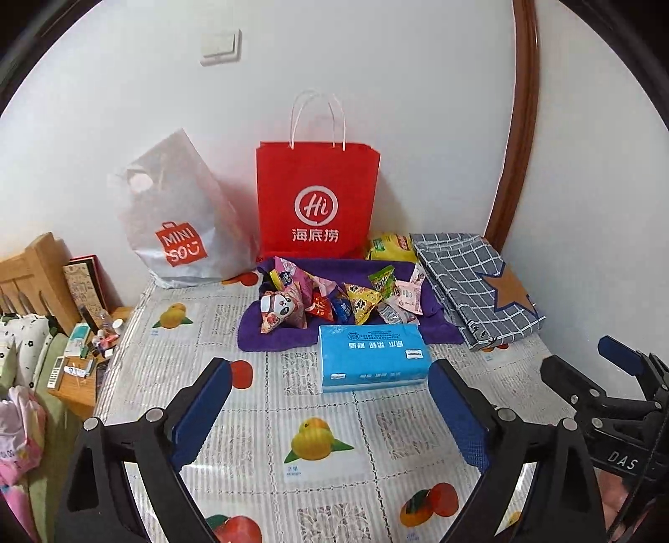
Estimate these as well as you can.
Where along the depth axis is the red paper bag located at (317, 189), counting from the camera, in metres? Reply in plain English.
The red paper bag located at (317, 189) is at a depth of 0.462 metres.
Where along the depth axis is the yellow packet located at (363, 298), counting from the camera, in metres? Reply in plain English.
The yellow packet located at (363, 298) is at a depth of 0.449 metres.
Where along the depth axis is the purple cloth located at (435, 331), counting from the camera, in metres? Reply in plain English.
The purple cloth located at (435, 331) is at a depth of 0.416 metres.
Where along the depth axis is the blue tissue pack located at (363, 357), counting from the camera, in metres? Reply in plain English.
The blue tissue pack located at (363, 357) is at a depth of 0.332 metres.
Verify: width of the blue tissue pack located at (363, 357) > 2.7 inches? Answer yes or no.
Yes
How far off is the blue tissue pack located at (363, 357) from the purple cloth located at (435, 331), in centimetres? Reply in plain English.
Taking depth into account, the purple cloth located at (435, 331) and the blue tissue pack located at (363, 357) are 16.3 centimetres apart.
